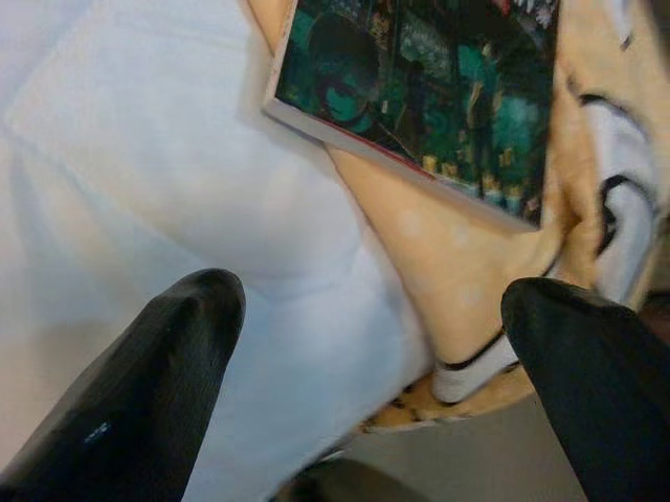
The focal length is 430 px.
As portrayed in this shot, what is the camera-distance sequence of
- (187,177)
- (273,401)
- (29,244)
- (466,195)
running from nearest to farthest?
(29,244) → (187,177) → (273,401) → (466,195)

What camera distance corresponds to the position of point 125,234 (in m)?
0.119

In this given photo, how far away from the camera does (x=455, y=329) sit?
0.634 feet

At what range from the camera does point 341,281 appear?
0.164 m

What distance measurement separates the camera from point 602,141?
0.232 metres

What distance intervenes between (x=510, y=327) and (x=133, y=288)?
0.100m

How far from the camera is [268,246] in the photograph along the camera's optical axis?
0.477 feet

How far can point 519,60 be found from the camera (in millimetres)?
205

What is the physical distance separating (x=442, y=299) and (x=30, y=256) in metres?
0.147

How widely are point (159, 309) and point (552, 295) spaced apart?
7.6cm

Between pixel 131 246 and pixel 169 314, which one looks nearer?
pixel 169 314

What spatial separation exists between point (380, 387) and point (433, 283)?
0.167 feet

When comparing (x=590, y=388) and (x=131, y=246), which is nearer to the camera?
(x=590, y=388)

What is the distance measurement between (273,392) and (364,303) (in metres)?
0.048

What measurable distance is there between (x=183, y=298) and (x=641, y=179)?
27.7 centimetres

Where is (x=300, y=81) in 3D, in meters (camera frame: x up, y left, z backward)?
(0.057, 0.013, -0.144)

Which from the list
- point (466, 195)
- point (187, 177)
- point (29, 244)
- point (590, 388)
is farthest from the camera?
point (466, 195)

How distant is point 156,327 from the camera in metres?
0.070

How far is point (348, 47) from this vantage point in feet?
0.506

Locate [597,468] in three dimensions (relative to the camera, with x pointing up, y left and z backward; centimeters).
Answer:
(-3.7, -4.3, -7.2)

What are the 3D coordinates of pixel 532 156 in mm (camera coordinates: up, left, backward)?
(45, -92, -205)

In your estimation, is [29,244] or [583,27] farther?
[583,27]

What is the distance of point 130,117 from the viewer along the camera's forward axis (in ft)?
0.400
